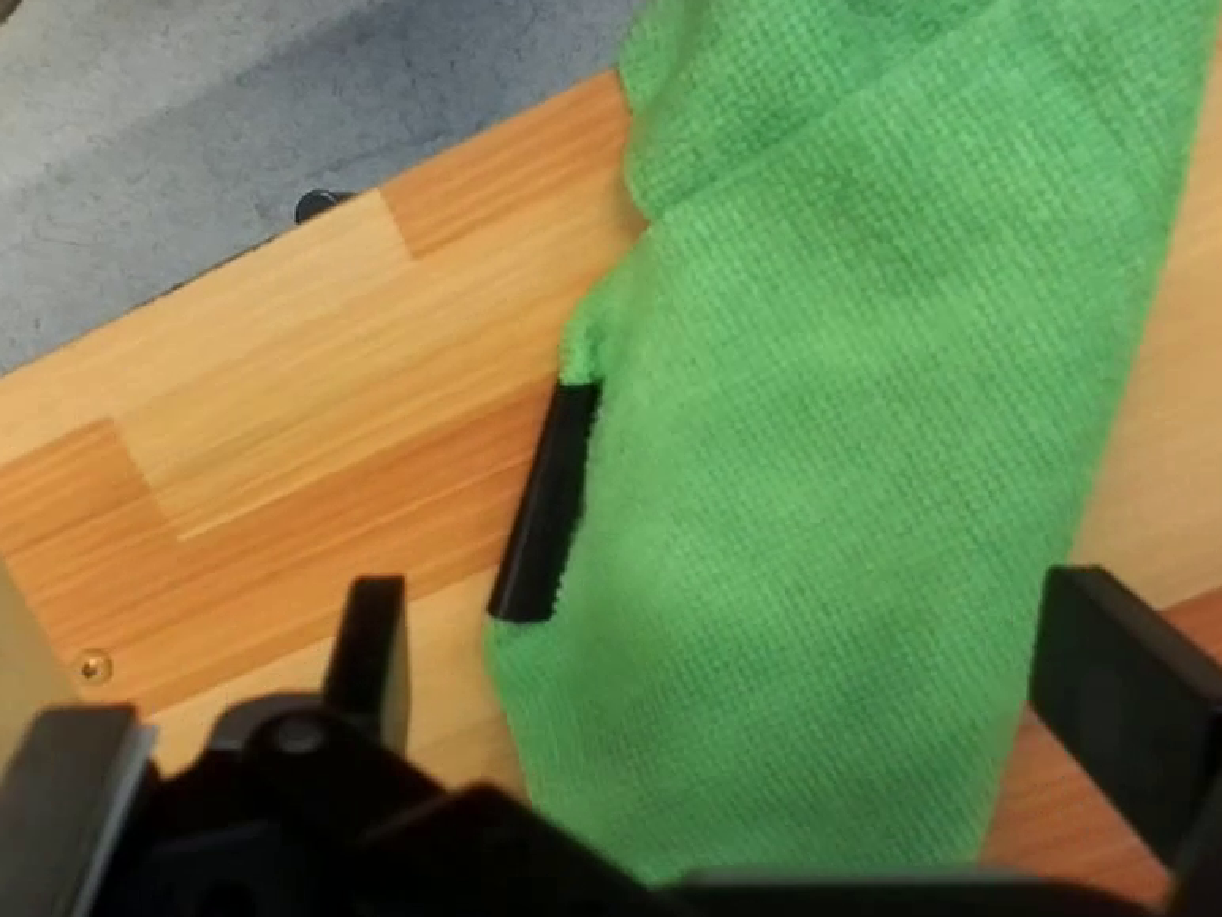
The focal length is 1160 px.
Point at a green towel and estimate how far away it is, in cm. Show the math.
Position in the image: (849, 452)
Edges: (577, 309), (1108, 435)
Apparent size = sqrt((1108 - 577)**2 + (435 - 309)**2) = 546 px
Real size ~ 10.0 cm
Depth = focal length * real size / apparent size = 1160 * 10.0 / 546 = 21.2 cm
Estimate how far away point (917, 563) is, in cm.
22.0
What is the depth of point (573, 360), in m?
0.23
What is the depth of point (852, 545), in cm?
22.2
